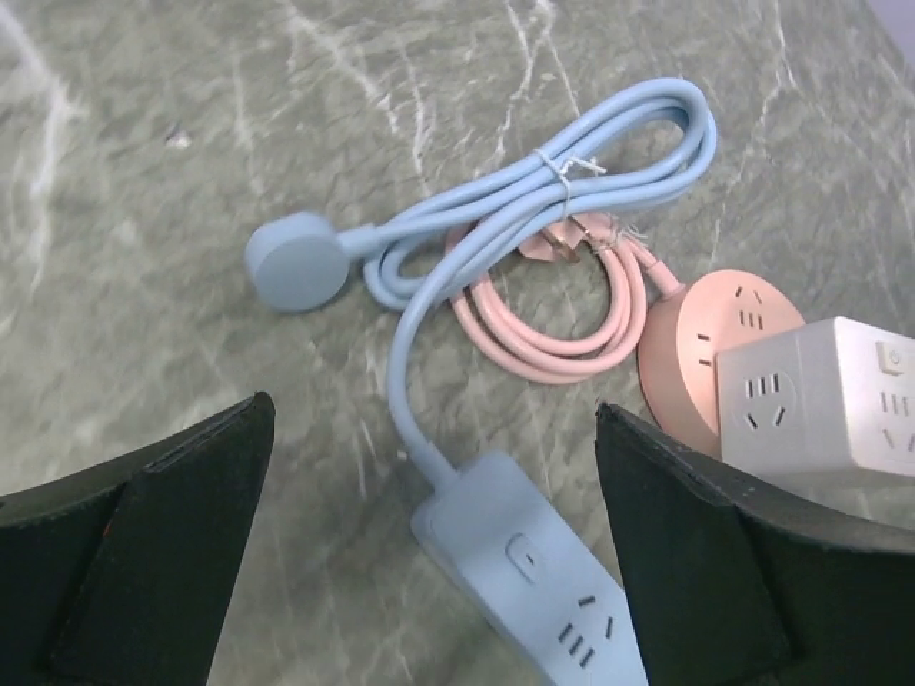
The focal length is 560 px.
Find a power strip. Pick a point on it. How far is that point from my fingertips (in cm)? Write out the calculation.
Where the fingertips would meet: at (433, 413), depth ≈ 14.9 cm
Power strip: at (491, 529), depth ≈ 20.3 cm
Forward = object depth - fingertip depth = 20.3 - 14.9 = 5.4 cm
Right of the fingertips ≈ 1.9 cm
Down from the fingertips ≈ 4.9 cm
Distance = √(forward² + right² + down²) = √(5.4² + 1.9² + 4.9²) = 7.5 cm
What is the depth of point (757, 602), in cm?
6.9
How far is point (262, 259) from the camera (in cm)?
19.8
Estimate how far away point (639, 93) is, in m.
0.230
